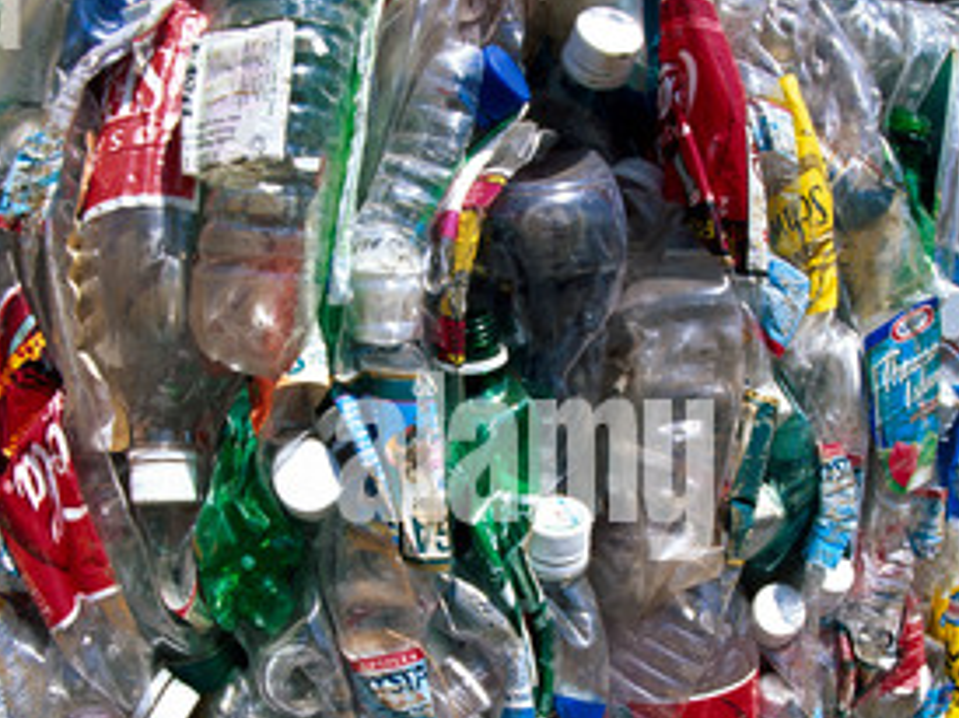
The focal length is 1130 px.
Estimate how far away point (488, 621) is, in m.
0.411
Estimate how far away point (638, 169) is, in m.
0.442
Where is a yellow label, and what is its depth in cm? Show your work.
Pixel: (806, 208)
Opposite edges: (792, 75), (817, 313)
Size in pixels = sqrt((817 - 792)**2 + (313 - 75)**2) = 239 px
Physical size ~ 9.8 cm
Distance = focal length * physical size / size in pixels = 1130 * 9.8 / 239 = 46.3 cm
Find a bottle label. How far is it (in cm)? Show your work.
Pixel: (36, 467)
Opposite edges: (1, 302), (68, 621)
Size in pixels = sqrt((68 - 1)**2 + (621 - 302)**2) = 326 px
Physical size ~ 11.0 cm
Distance = focal length * physical size / size in pixels = 1130 * 11.0 / 326 = 38.1 cm
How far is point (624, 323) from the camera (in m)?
0.442
